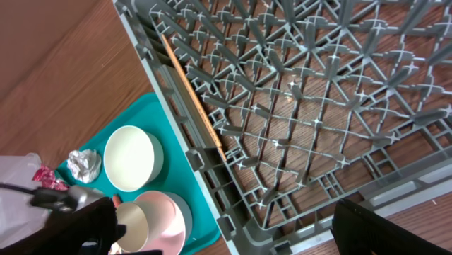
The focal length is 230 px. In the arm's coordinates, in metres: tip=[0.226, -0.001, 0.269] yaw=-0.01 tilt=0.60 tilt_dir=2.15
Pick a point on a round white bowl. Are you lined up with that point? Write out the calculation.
Round white bowl: at (134, 151)
Where the gripper would land, going straight down: (289, 159)
Error right in the image ≈ -0.274 m
Error up in the image ≈ 0.008 m
Image right, in the arm's axes = (cos(yaw), sin(yaw)) = (cos(-0.01), sin(-0.01)) = (1.000, -0.010)
Image up, in the arm's axes = (-sin(yaw), cos(yaw)) = (0.010, 1.000)
Move = error right × image right + error up × image up = -0.274 × (1.000, -0.010) + 0.008 × (0.010, 1.000) = (-0.274, 0.011) m
New position = tip + move = (0.226, -0.001) + (-0.274, 0.011) = (-0.048, 0.010) m
Distance to move = √((-0.274)² + 0.011²) = 0.274 m
Lined up (within 0.02 m)? 0.274 ≥ 0.02, so no
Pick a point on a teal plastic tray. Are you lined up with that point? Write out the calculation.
Teal plastic tray: at (143, 115)
Where the gripper would land, going straight down: (289, 159)
Error right in the image ≈ -0.287 m
Error up in the image ≈ 0.078 m
Image right, in the arm's axes = (cos(yaw), sin(yaw)) = (cos(-0.01), sin(-0.01)) = (1.000, -0.010)
Image up, in the arm's axes = (-sin(yaw), cos(yaw)) = (0.010, 1.000)
Move = error right × image right + error up × image up = -0.287 × (1.000, -0.010) + 0.078 × (0.010, 1.000) = (-0.286, 0.081) m
New position = tip + move = (0.226, -0.001) + (-0.286, 0.081) = (-0.060, 0.080) m
Distance to move = √((-0.286)² + 0.081²) = 0.297 m
Lined up (within 0.02 m)? 0.297 ≥ 0.02, so no
